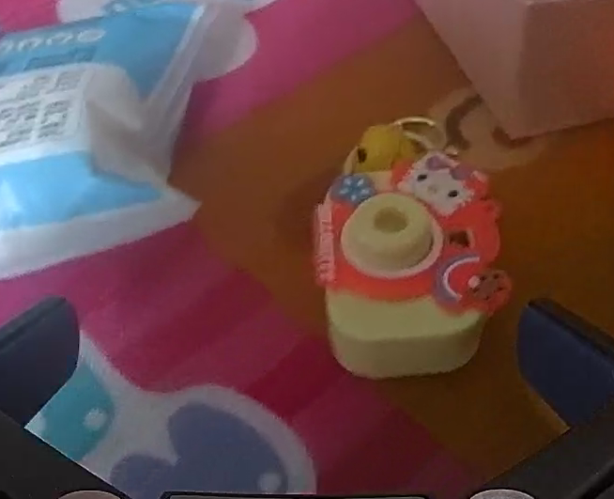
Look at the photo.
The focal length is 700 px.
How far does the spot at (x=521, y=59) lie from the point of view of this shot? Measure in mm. 194 millimetres
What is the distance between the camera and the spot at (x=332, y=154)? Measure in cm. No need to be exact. 22 centimetres
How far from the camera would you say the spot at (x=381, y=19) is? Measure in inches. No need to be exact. 11 inches
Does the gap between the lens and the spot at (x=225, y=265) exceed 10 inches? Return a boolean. false
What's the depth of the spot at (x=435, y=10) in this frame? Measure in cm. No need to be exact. 25 centimetres
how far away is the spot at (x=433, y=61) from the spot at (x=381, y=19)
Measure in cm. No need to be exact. 4 centimetres
